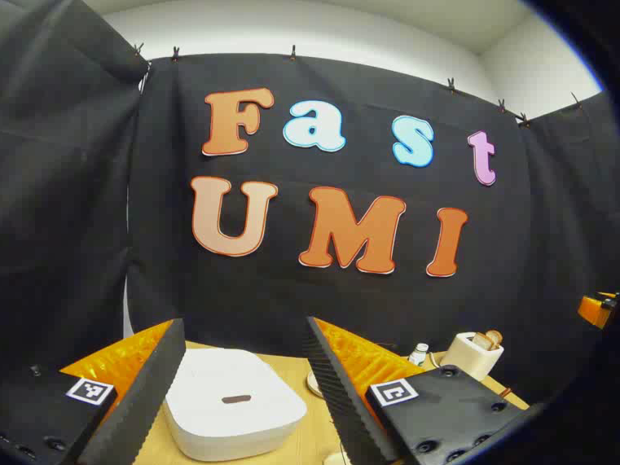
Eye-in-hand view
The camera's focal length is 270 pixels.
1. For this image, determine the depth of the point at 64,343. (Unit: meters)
0.485
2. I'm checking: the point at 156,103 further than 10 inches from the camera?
Yes
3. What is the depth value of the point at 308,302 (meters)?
0.926
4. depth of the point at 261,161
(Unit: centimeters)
89.7
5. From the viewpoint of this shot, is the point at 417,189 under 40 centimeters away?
No
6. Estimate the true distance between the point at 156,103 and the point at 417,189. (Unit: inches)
45.5
